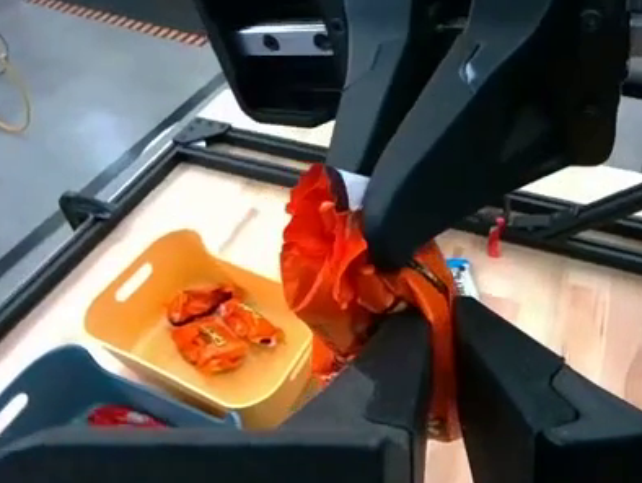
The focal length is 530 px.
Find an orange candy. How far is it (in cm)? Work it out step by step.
Pixel: (331, 261)
Edge pixels: (288, 305), (451, 299)
Apparent size = sqrt((451 - 288)**2 + (305 - 299)**2) = 163 px
True size ~ 3.1 cm
Distance from the camera = focal length * true size / apparent size = 530 * 3.1 / 163 = 10.1 cm
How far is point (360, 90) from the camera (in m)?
0.11
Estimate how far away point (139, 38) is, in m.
2.94
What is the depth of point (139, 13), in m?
3.15
